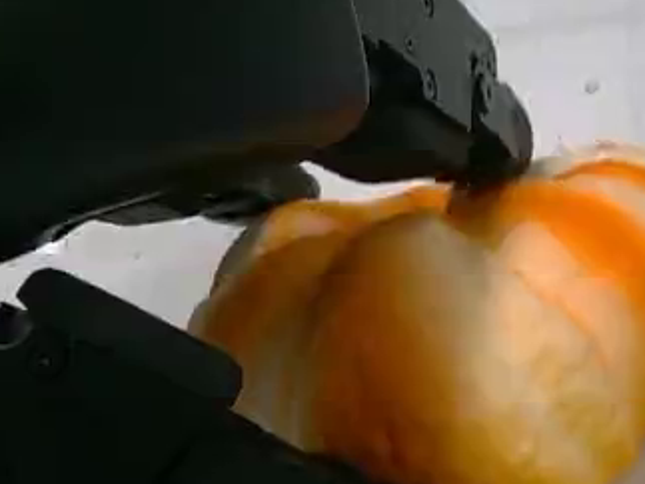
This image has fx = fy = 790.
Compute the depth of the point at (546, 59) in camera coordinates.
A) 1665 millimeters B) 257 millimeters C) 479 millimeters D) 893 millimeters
B)

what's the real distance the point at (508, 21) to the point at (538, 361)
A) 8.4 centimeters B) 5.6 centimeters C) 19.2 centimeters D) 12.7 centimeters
C)

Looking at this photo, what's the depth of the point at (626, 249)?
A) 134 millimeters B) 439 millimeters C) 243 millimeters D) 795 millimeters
A)

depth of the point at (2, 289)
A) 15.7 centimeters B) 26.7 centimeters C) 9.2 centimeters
B)

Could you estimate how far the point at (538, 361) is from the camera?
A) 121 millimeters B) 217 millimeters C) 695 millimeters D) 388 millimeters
A)

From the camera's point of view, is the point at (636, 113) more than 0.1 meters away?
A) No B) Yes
B)

